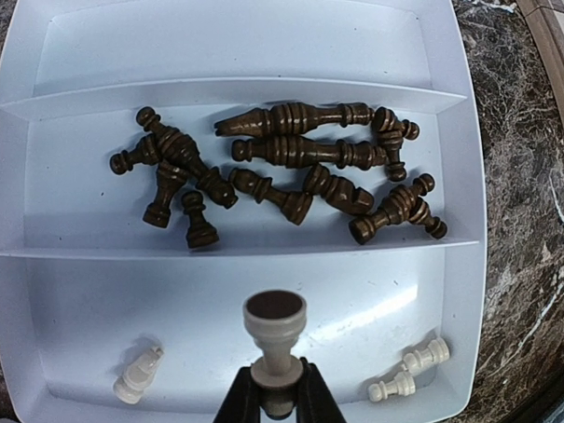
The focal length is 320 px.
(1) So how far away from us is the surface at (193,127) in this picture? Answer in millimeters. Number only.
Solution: 161
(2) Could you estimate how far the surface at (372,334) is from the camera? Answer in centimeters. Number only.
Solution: 17.3
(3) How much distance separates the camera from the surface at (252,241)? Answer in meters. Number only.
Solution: 0.164
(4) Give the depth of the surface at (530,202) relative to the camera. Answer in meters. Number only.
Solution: 0.194
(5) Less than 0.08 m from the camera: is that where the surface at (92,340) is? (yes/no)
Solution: No
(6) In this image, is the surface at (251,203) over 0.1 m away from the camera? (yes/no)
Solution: Yes
